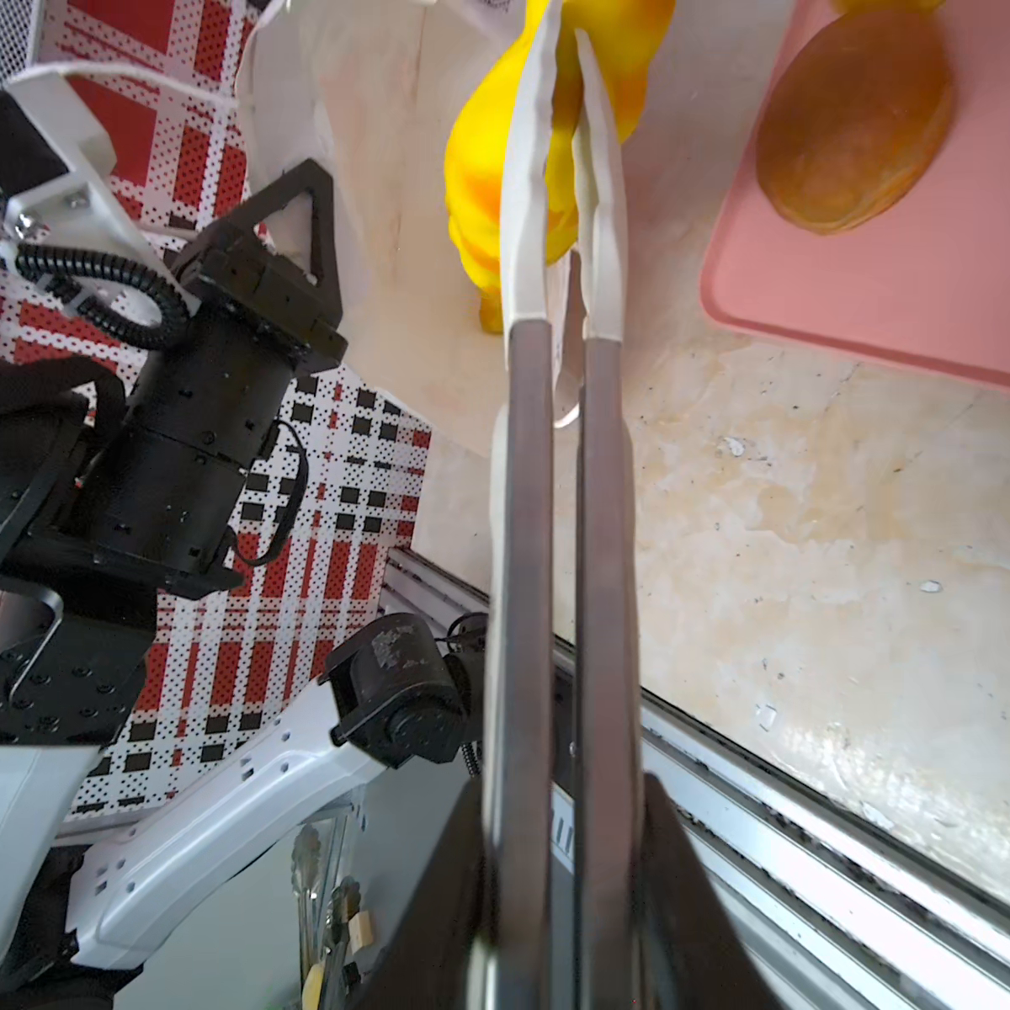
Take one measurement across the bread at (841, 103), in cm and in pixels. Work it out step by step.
Actual span ≈ 8.3 cm
Opposite edges: (788, 67), (928, 164)
Apparent span = √((928 - 788)² + (164 - 67)²) = 170 px
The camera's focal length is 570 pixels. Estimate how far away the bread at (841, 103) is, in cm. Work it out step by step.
Depth = focal length · actual span / apparent span = 570 · 8.3 / 170 = 27.8 cm
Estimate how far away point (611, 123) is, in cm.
10.6
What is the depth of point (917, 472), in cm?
26.5
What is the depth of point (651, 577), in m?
0.382
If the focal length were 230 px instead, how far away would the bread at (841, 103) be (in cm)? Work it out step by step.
Depth = focal length · actual span / apparent span = 230 · 8.3 / 170 = 11.2 cm
